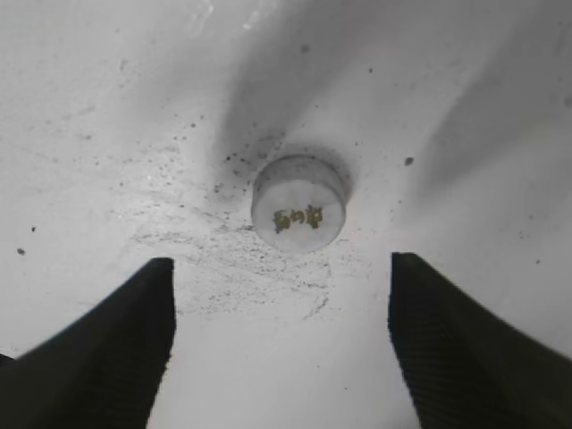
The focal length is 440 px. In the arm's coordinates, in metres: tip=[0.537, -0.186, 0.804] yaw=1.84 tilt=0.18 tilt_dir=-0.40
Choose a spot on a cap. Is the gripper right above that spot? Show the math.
Cap: at (298, 203)
Spot straight below the gripper: (289, 246)
Error right in the picture ≈ 0.002 m
Error up in the picture ≈ 0.016 m
Picture right, in the arm's axes = (cos(yaw), sin(yaw)) = (cos(1.84), sin(1.84)) = (-0.266, 0.964)
Picture up, in the arm's axes = (-sin(yaw), cos(yaw)) = (-0.964, -0.266)
Move = error right × picture right + error up × picture up = 0.002 × (-0.266, 0.964) + 0.016 × (-0.964, -0.266) = (-0.016, -0.002) m
Target = tip + move = (0.537, -0.186) + (-0.016, -0.002) = (0.521, -0.188) m
Distance to move = √((-0.016)² + (-0.002)²) = 0.016 m
Lined up (within 0.02 m)? 0.016 < 0.02, so yes
